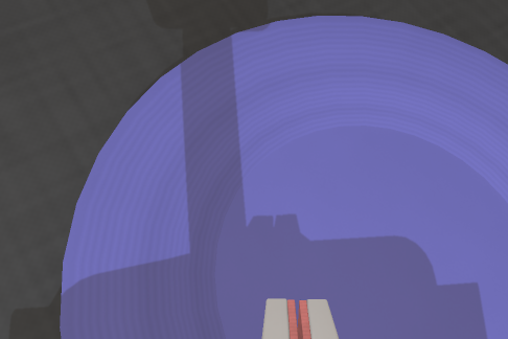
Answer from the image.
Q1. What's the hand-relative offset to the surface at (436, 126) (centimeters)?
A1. 6 cm to the right, 2 cm up, 9 cm forward

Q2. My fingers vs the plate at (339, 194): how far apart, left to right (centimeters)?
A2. 2 cm to the right

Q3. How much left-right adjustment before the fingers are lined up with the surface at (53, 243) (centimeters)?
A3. 7 cm to the left

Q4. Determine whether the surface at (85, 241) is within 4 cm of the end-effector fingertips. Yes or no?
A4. no

